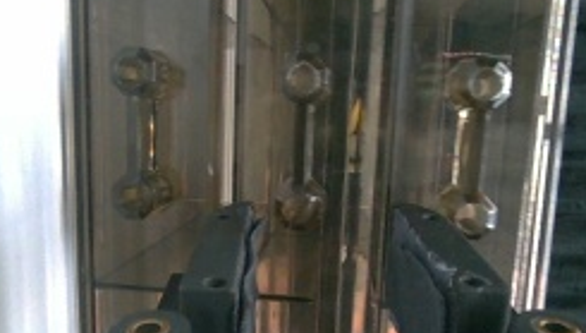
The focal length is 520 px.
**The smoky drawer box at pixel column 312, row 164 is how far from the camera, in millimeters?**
95 mm, roughly.

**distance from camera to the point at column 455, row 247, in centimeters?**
The point at column 455, row 247 sits about 7.9 cm away.

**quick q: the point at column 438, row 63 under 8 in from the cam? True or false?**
True

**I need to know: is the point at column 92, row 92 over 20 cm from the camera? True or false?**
False

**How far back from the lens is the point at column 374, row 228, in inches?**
About 3.8 in.

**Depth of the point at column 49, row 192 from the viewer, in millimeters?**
107 mm, roughly.

